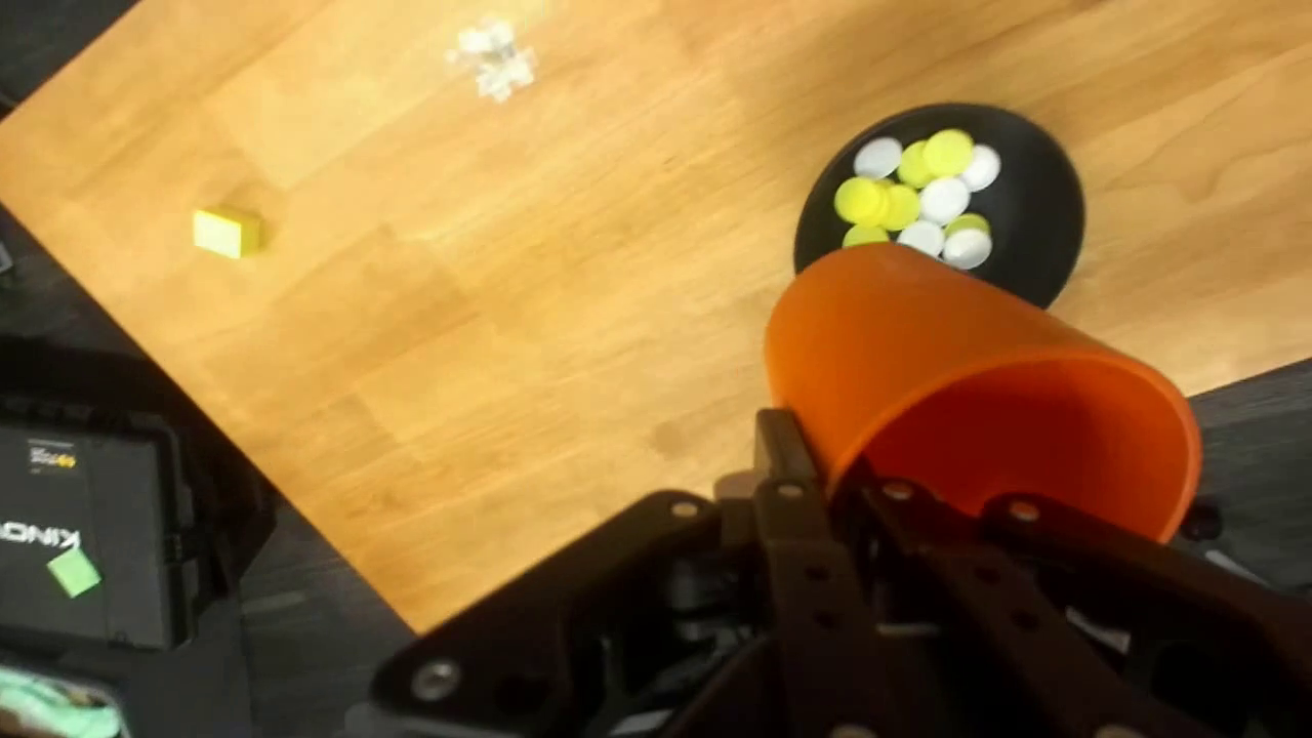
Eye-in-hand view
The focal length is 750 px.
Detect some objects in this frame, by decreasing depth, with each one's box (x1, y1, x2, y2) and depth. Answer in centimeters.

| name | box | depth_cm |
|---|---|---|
| green sticky note | [47, 547, 101, 599] | 141.7 |
| yellow block | [193, 207, 261, 259] | 56.0 |
| yellow round chip | [843, 224, 890, 248] | 51.7 |
| white round chip | [897, 220, 945, 257] | 51.4 |
| white round chip | [942, 229, 992, 270] | 51.2 |
| yellow round chip | [880, 184, 920, 231] | 50.6 |
| yellow round chip | [834, 177, 888, 224] | 50.3 |
| white round chip | [920, 177, 970, 225] | 49.9 |
| yellow round chip | [897, 140, 934, 189] | 49.3 |
| white round chip | [854, 137, 903, 179] | 48.8 |
| white round chip | [959, 145, 1001, 192] | 48.3 |
| yellow round chip | [922, 129, 975, 178] | 48.0 |
| black bowl | [794, 104, 1085, 308] | 47.3 |

